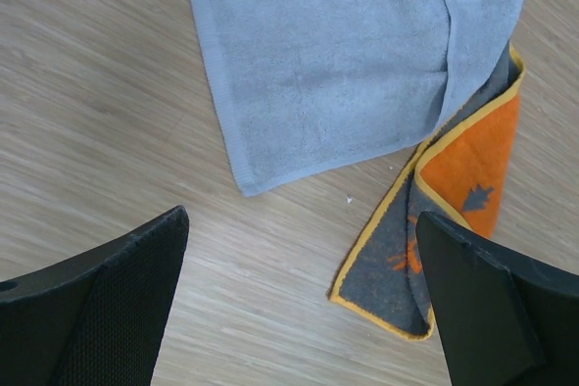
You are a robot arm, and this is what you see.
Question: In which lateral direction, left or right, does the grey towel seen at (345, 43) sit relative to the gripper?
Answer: Right

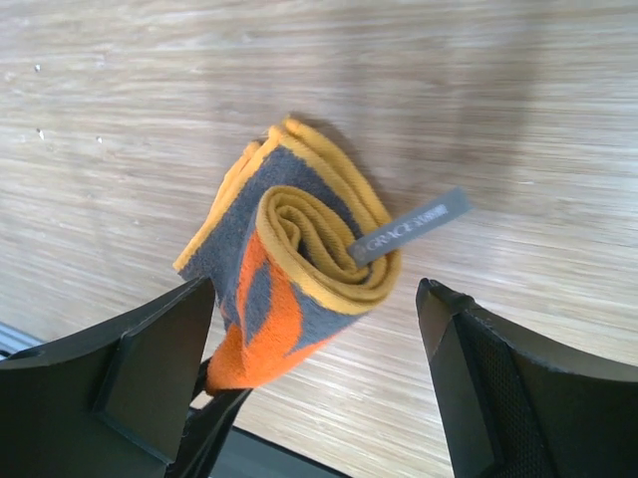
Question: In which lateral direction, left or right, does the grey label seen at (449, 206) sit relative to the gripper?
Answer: Right

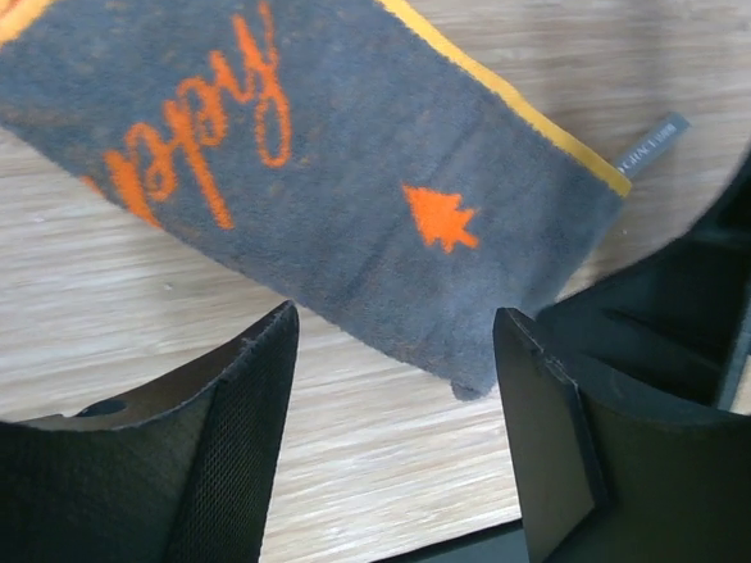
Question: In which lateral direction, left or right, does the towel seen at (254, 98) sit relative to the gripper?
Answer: Left

